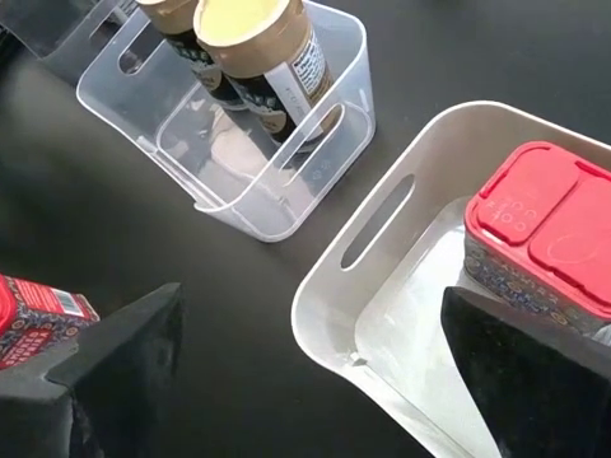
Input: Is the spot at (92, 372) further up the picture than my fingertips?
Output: No.
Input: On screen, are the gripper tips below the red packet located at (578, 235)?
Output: Yes.
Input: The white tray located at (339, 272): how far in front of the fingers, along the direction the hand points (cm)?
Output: 8.7 cm.
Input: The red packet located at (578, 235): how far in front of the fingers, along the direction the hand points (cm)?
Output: 4.2 cm.
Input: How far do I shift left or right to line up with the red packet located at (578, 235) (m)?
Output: 0.097 m right.
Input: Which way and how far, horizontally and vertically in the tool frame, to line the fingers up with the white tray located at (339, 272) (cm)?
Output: 1.9 cm right, 3.3 cm down.
